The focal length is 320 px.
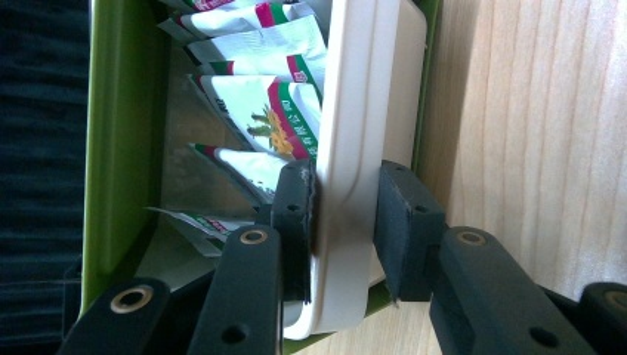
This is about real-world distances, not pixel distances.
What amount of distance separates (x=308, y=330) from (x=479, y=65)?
11.0cm

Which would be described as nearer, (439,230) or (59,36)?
(439,230)

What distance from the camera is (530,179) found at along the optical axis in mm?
98

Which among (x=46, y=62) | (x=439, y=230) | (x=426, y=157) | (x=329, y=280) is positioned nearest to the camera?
(x=439, y=230)

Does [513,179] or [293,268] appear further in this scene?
[513,179]

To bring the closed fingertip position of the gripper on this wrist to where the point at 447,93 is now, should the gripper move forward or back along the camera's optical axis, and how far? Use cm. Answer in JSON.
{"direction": "forward", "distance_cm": 1.9}

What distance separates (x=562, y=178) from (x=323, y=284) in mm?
74

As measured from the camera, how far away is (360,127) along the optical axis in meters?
0.093

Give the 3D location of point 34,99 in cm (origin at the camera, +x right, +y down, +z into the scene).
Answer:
(-149.0, -41.7, 170.2)

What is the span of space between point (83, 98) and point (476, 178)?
2.167 m

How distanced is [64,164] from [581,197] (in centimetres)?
224.6

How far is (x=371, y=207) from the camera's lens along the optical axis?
0.097 m

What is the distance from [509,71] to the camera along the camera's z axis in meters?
0.107

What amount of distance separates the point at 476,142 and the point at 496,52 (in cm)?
3.2

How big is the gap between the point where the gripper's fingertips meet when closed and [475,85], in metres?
0.067

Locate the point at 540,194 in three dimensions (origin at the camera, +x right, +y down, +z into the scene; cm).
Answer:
(6.7, 0.5, 9.5)

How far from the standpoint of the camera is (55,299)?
5.615 ft

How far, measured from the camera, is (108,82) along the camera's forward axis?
0.350ft

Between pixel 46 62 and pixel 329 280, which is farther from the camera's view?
pixel 46 62

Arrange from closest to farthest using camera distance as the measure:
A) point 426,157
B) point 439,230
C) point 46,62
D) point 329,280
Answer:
point 439,230, point 329,280, point 426,157, point 46,62

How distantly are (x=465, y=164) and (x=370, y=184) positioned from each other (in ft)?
0.163

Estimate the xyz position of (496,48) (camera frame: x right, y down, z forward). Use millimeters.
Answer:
(64, -46, 112)

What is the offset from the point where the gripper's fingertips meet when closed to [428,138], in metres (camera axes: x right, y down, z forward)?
(0.040, -0.025, 0.027)

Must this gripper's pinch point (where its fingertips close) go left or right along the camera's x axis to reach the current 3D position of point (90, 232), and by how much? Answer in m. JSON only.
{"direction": "left", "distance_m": 0.088}

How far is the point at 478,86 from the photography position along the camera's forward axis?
118 millimetres

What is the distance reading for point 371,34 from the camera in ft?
0.300

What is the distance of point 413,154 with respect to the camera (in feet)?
0.470
